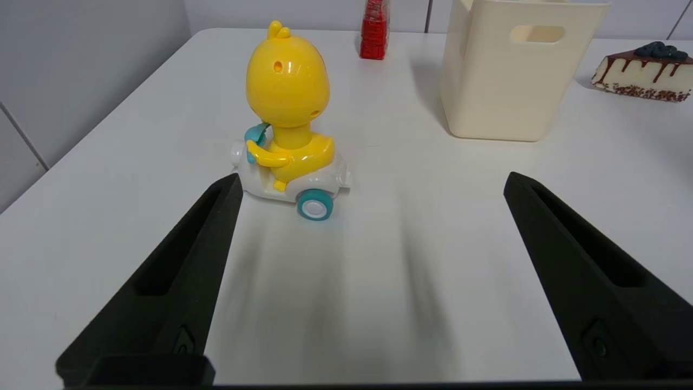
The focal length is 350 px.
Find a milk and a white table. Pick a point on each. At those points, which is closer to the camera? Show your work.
Milk: pixel (374, 30), depth ≈ 46.5 cm
White table: pixel (108, 162), depth ≈ 29.9 cm
Depths: 29.9 < 46.5
Closer to the camera: white table
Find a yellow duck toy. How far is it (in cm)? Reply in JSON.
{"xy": [286, 119], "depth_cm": 21.5}
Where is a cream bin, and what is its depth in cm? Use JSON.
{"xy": [514, 81], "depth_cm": 29.4}
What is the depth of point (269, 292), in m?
0.209
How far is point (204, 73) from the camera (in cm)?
44.0
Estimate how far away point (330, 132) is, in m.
0.345
